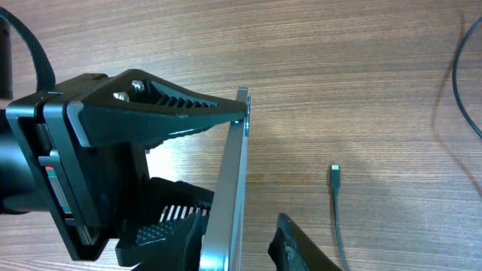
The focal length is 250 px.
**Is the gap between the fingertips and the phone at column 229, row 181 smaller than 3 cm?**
yes

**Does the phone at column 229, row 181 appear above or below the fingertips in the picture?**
above

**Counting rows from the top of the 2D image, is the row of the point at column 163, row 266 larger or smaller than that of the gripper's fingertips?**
larger

